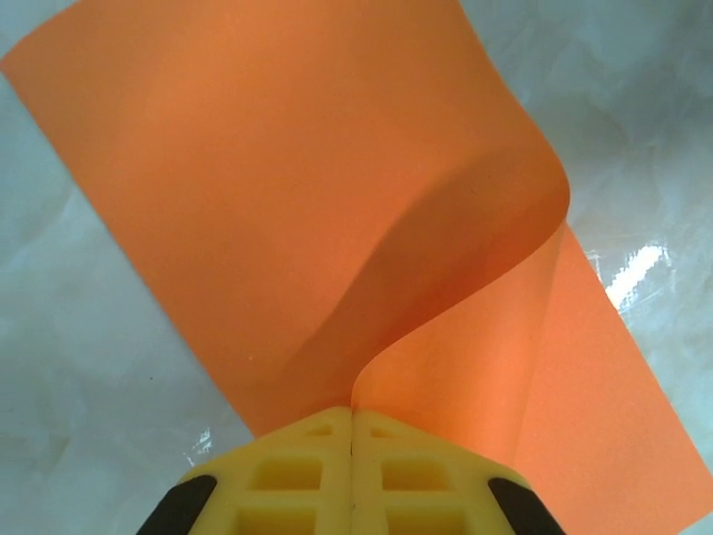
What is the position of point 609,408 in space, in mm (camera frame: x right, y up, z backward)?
(68, -36, -114)

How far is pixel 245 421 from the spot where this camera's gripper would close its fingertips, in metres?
0.029

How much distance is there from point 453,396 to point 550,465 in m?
0.034

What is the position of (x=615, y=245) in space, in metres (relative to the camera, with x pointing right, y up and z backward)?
(0.067, 0.006, -0.109)

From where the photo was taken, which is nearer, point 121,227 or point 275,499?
point 275,499

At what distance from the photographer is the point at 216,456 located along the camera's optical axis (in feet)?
0.351

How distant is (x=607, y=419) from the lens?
0.373 ft

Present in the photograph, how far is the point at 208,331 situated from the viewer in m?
0.104

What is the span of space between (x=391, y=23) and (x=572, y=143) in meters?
0.052

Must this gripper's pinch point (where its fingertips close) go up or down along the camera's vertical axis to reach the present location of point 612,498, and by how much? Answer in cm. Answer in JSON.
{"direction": "down", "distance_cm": 2.7}

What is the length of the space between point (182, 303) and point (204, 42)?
0.195ft

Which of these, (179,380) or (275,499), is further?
(179,380)

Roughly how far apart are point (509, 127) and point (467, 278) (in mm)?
37

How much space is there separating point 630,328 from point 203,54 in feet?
0.406

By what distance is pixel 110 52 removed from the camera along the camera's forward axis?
3.80 inches

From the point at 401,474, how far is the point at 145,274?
7.1cm

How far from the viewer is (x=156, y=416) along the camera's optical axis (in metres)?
0.105

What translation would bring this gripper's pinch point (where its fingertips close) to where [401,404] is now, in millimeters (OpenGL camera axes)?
(12, 2, -13)

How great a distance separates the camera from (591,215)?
0.108 meters

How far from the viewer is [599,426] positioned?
114 millimetres

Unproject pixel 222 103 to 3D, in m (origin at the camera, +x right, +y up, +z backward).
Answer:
(-0.029, 0.038, -0.099)

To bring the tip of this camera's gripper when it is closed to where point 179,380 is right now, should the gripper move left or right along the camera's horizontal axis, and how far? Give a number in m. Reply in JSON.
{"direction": "left", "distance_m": 0.041}

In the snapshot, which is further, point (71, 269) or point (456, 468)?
point (71, 269)

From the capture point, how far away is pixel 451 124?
0.104 m

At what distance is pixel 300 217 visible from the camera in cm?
10.3
